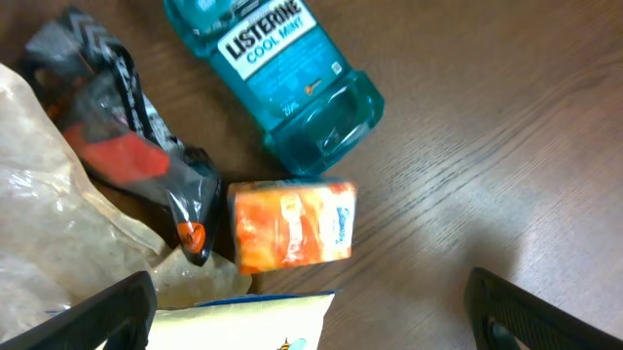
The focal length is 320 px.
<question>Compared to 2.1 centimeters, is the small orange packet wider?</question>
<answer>yep</answer>
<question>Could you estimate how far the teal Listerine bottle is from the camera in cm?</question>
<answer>19</answer>
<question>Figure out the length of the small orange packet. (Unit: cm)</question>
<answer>8</answer>
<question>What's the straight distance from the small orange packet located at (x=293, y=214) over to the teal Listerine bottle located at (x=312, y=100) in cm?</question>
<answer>7</answer>
